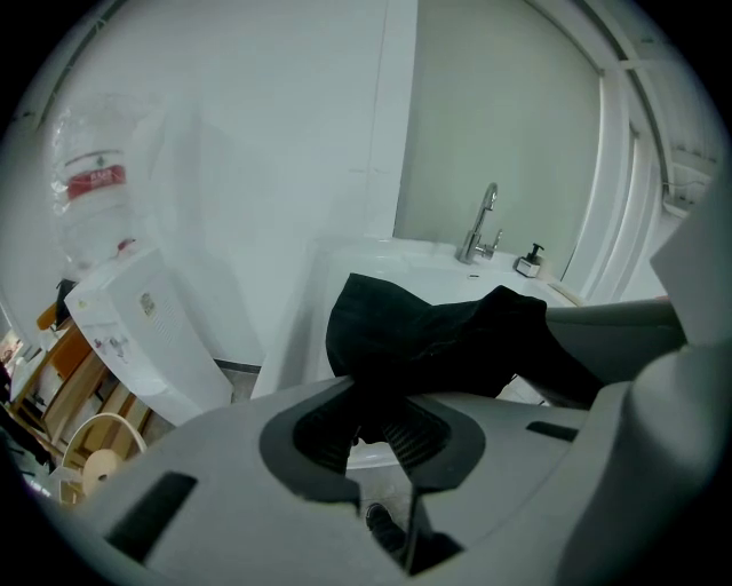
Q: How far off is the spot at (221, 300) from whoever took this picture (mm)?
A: The camera is 606 mm from the spot at (221, 300).
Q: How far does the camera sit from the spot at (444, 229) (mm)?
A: The camera is 661 mm from the spot at (444, 229).
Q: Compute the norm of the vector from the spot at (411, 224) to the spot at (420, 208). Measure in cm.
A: Close to 7.2 cm.
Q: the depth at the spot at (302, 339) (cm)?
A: 21.3 cm or so.
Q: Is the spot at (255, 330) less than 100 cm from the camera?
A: Yes.
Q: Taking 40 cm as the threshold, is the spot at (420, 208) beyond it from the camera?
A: Yes.
